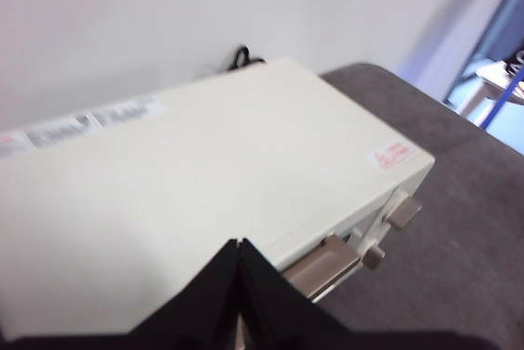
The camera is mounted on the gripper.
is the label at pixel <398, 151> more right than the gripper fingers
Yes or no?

Yes.

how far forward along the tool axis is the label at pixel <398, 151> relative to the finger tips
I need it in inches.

Around 10.4 inches forward.

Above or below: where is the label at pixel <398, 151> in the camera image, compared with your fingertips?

In the camera image, the label at pixel <398, 151> is above the fingertips.

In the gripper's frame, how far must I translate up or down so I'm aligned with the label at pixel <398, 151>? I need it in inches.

Shift 2.0 inches down.

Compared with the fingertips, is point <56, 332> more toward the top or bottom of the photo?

Point <56, 332> is closer to the bottom edge than the fingertips.

